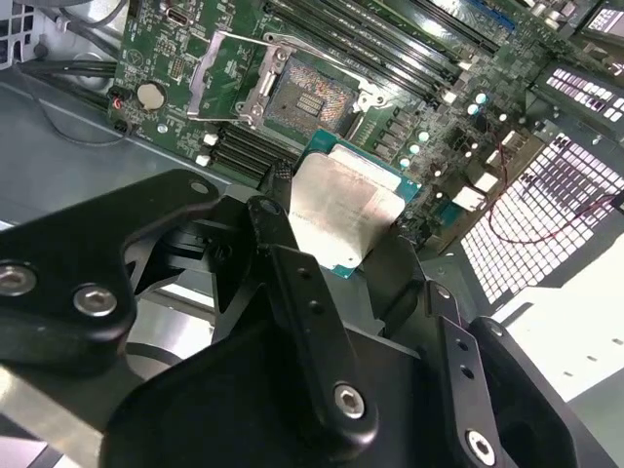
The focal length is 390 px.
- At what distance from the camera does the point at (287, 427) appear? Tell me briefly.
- In camera coordinates, the point at (287, 427) has a depth of 6.2 cm.
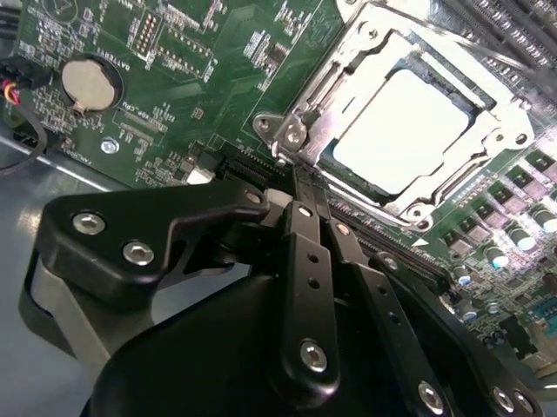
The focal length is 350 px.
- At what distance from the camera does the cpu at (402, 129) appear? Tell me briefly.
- In camera coordinates, the cpu at (402, 129) has a depth of 13.6 cm.
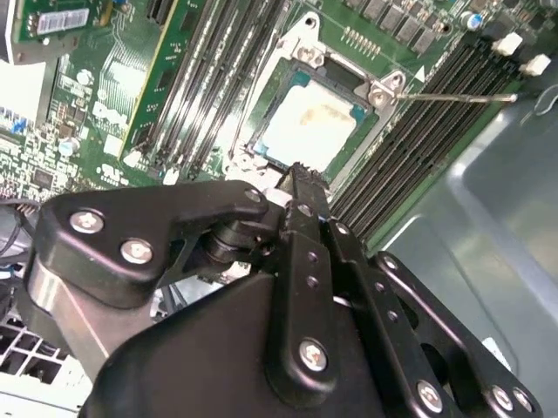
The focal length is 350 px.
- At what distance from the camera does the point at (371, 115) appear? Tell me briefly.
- In camera coordinates, the point at (371, 115) has a depth of 19.7 cm.
